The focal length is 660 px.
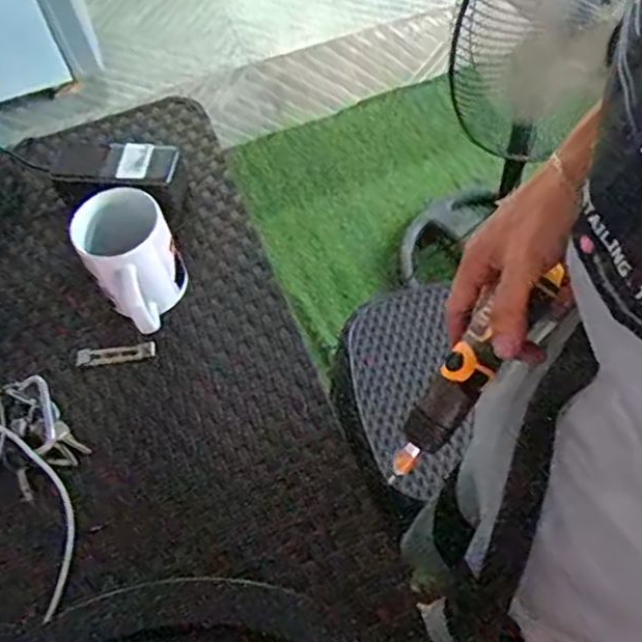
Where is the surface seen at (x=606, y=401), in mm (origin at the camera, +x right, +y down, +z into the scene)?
(150, 43, 352)

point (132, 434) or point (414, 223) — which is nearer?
point (132, 434)

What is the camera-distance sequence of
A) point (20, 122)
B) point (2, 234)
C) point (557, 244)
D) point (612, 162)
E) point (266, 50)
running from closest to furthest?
point (612, 162) → point (557, 244) → point (2, 234) → point (20, 122) → point (266, 50)

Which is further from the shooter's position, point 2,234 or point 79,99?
point 79,99

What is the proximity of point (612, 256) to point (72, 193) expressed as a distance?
57.3 cm

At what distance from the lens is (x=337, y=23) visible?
161.4 cm

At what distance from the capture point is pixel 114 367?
60.5 cm

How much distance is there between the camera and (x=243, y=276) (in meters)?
0.656

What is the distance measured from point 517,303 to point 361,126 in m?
1.398

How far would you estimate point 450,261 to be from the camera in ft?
4.493

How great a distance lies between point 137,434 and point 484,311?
319 mm

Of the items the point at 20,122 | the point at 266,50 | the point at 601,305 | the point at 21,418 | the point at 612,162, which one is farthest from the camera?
the point at 266,50

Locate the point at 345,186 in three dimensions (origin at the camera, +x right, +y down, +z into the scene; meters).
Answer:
(0.061, -0.332, 1.642)

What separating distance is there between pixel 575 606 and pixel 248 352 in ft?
1.123

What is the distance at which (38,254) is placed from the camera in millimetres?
682

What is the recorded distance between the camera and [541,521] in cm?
40.2

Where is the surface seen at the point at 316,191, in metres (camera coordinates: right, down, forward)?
(-0.010, -0.317, 1.631)

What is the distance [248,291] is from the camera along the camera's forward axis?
0.649 meters

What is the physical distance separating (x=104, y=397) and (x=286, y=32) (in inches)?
49.71

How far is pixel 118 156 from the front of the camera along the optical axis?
0.678m

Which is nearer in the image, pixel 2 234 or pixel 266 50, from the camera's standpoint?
pixel 2 234

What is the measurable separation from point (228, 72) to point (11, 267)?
1.043 meters

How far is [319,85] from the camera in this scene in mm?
1643
